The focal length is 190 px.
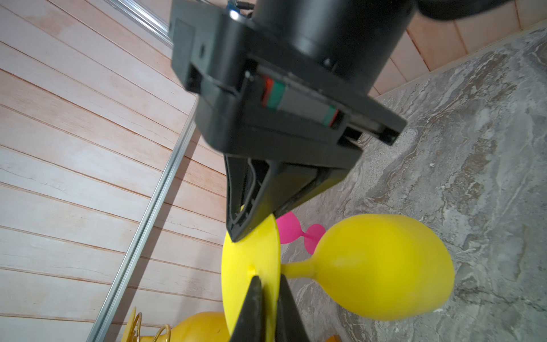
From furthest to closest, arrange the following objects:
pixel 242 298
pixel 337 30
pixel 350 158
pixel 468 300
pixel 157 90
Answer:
pixel 157 90
pixel 468 300
pixel 242 298
pixel 350 158
pixel 337 30

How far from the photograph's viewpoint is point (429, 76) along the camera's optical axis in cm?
41.9

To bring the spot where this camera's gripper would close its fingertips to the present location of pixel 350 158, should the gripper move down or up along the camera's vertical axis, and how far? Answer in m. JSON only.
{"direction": "up", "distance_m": 0.058}

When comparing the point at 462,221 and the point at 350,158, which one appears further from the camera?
the point at 462,221

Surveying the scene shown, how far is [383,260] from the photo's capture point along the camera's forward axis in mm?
111

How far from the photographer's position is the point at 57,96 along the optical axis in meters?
0.455

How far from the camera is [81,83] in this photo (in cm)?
47.9

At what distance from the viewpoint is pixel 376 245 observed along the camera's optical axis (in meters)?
0.115

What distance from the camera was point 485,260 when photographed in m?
0.258

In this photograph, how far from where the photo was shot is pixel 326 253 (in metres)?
0.124

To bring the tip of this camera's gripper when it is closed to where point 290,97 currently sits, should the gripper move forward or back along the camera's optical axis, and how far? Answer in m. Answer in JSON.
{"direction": "back", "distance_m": 0.042}

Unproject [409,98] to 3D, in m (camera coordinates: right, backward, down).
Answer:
(0.324, -0.439, -0.167)

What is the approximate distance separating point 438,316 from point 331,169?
0.344 m

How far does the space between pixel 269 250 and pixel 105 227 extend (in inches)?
22.13

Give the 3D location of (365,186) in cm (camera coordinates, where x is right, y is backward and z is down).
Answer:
(22.7, -44.3, 2.3)

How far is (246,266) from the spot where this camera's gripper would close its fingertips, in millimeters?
22

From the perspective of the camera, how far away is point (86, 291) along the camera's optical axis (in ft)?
1.450

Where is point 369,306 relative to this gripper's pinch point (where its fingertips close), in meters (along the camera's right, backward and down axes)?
(0.062, -0.020, 0.022)

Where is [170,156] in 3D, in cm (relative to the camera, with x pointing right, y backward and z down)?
(-27.0, -53.3, -5.2)

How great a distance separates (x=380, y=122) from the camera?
8.5cm

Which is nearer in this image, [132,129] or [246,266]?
[246,266]

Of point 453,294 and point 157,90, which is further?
point 157,90

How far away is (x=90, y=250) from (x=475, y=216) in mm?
758

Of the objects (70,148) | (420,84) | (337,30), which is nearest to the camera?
(337,30)

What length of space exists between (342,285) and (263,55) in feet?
0.402

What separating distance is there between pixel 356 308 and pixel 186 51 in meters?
0.150

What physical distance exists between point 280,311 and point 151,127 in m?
0.615
